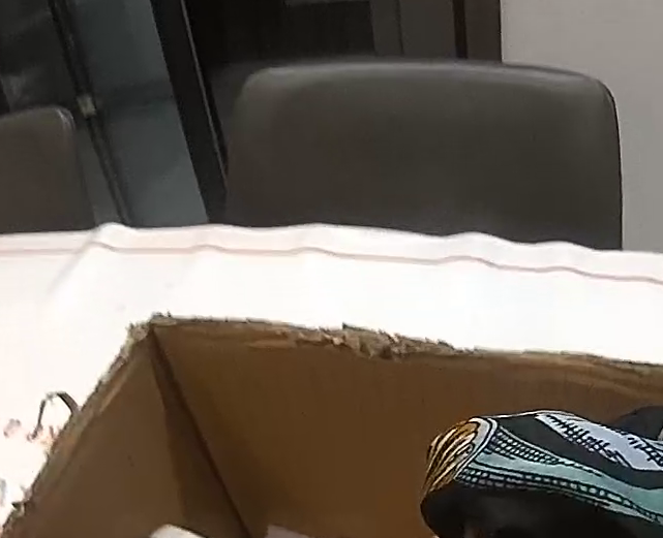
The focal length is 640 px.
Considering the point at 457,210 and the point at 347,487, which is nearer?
the point at 347,487

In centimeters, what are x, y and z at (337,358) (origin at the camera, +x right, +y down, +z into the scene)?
(0.2, 2.9, 20.5)

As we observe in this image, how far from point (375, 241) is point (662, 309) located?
233mm

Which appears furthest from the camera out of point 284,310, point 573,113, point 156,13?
point 156,13

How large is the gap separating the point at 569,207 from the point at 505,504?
0.490m

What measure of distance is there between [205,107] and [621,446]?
1596 millimetres

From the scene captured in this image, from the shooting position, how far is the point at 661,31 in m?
1.070

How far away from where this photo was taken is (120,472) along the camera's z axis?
0.682ft

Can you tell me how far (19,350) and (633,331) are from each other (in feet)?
1.568

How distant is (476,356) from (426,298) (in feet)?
0.896

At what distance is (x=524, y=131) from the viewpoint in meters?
0.542

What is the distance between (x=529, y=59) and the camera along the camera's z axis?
1.200 metres

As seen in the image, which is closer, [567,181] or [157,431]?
[157,431]

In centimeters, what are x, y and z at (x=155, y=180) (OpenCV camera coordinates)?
(-50.9, -27.4, 181.6)

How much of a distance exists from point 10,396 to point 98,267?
0.161 m

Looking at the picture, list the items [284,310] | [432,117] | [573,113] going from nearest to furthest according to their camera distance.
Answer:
1. [284,310]
2. [573,113]
3. [432,117]

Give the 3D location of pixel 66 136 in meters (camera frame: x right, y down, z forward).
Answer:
(-0.291, -0.159, 0.660)

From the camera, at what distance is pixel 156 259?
56.1 cm

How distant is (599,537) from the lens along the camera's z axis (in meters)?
0.086

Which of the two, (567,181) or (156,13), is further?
(156,13)

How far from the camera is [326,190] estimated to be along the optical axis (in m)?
0.607

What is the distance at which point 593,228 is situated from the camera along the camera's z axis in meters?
0.536

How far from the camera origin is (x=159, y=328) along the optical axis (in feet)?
0.735
